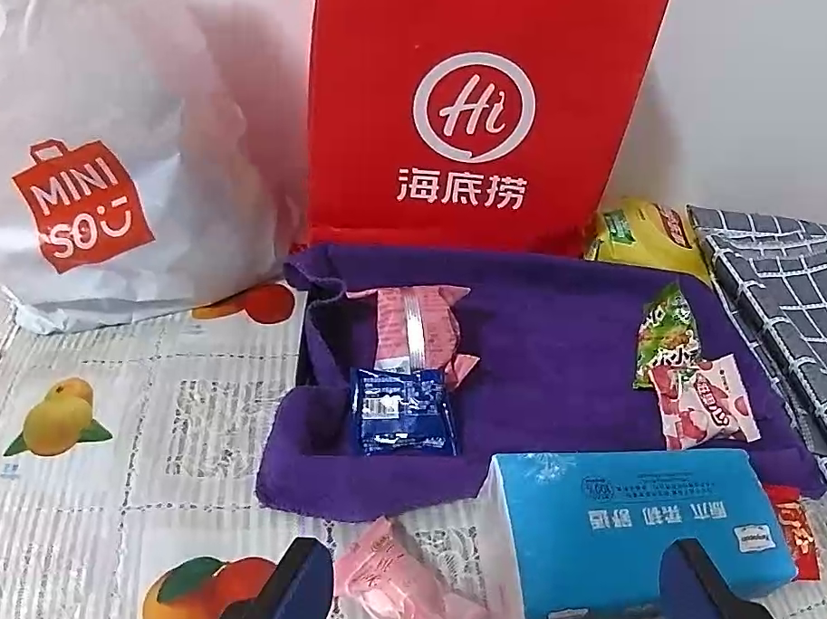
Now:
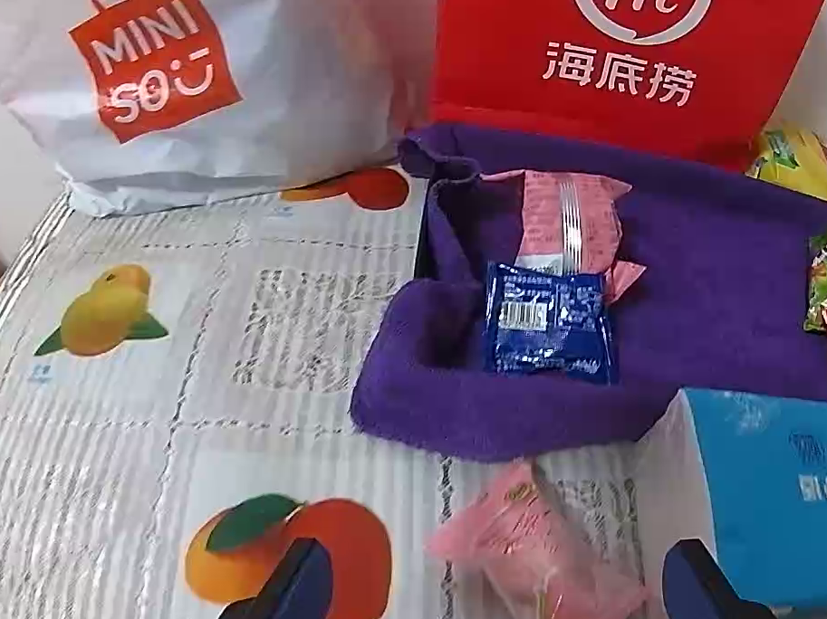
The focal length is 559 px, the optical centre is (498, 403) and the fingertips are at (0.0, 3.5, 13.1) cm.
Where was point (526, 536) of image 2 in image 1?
[384, 573]
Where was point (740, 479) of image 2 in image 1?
[538, 519]
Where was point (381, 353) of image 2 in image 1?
[275, 446]
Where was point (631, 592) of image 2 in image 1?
[472, 612]
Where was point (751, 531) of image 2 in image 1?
[547, 559]
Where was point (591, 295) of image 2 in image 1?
[432, 387]
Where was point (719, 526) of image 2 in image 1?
[520, 558]
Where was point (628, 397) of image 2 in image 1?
[469, 464]
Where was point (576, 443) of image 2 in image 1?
[429, 503]
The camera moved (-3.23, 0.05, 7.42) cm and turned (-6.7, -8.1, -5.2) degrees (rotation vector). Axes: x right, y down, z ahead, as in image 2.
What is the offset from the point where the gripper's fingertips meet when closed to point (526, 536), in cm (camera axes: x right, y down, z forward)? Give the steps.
In image 1: (384, 573)
Lens distortion: too large to triangulate
Depth by eye: about 19.0 cm
Right of the camera = (x - centre x) * depth / focal length = (526 - 498) * 19.0 / 559 = 1.0 cm
Down from the camera = (y - centre y) * depth / focal length = (536 - 403) * 19.0 / 559 = 4.5 cm
From the fingertips = (right, down, depth) - fingertips = (1.0, 4.5, 19.0) - (0.0, 3.5, 13.1) = (1.0, 1.0, 5.9) cm
Would the fingertips close on that exact spot? no
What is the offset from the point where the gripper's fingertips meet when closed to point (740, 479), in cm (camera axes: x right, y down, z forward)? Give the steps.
In image 1: (538, 519)
Lens distortion: too large to triangulate
Depth by eye: about 17.5 cm
Right of the camera: about 8.2 cm
Down from the camera: about 2.6 cm
From the fingertips = (right, down, depth) - fingertips = (8.2, 2.6, 17.5) - (0.0, 3.5, 13.1) = (8.2, -0.9, 4.4) cm
Would the fingertips close on that exact spot? no
